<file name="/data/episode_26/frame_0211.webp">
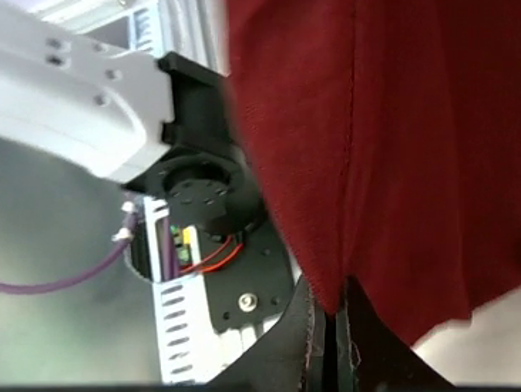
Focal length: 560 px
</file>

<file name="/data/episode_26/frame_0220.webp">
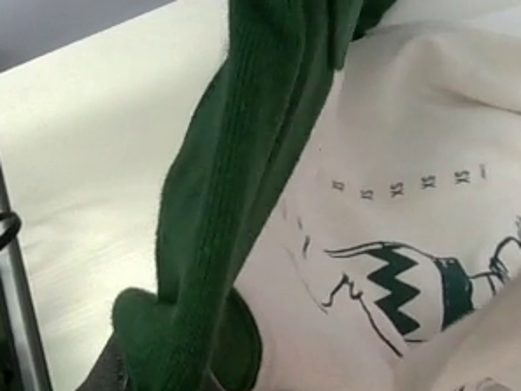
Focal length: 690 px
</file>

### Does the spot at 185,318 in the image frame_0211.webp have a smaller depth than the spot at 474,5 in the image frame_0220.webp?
Yes

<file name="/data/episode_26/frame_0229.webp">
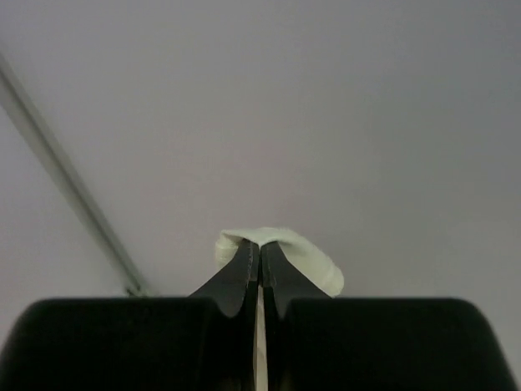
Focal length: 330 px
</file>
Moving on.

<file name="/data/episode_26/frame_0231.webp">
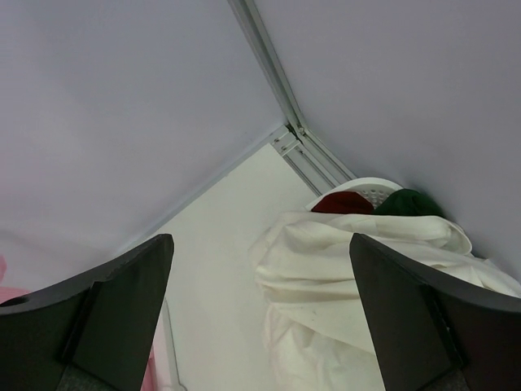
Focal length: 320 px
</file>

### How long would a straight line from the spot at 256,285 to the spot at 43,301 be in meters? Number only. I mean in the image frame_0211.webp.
0.207

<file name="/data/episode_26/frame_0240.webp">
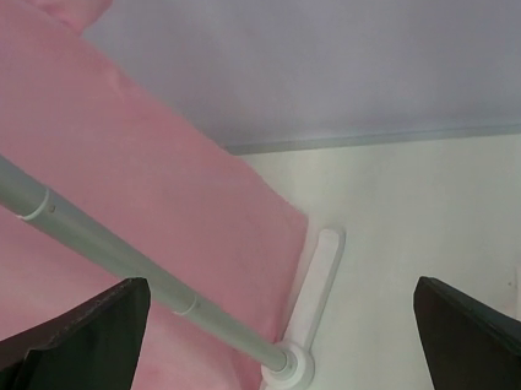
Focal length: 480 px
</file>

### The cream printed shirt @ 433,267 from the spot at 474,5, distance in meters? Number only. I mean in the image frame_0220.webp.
0.210

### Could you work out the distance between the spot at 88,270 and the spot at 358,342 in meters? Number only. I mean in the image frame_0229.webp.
0.728

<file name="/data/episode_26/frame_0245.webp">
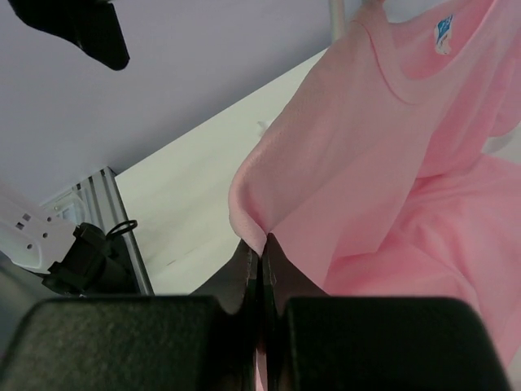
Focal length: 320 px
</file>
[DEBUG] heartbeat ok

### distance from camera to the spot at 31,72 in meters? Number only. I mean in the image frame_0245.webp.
0.534

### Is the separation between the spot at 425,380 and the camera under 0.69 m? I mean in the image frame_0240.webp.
Yes

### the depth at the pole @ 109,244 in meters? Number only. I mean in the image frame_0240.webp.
0.290

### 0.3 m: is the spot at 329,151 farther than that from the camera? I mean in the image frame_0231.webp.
Yes

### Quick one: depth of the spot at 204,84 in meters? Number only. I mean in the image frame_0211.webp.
0.354

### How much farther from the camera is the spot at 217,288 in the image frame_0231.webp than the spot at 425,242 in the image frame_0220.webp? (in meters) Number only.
0.157

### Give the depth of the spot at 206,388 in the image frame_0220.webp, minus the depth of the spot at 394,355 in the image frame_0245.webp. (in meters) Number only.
0.074

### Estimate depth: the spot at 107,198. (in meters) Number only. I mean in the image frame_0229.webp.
0.511

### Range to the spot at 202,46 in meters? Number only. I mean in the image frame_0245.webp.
0.647

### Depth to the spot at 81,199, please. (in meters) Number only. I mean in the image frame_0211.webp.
0.542

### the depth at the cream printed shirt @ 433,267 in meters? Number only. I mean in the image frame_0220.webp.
0.433

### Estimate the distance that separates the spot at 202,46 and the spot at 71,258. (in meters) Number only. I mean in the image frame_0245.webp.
0.475

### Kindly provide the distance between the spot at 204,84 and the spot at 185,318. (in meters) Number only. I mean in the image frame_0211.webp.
0.195

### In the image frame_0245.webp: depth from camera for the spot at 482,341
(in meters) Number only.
0.031

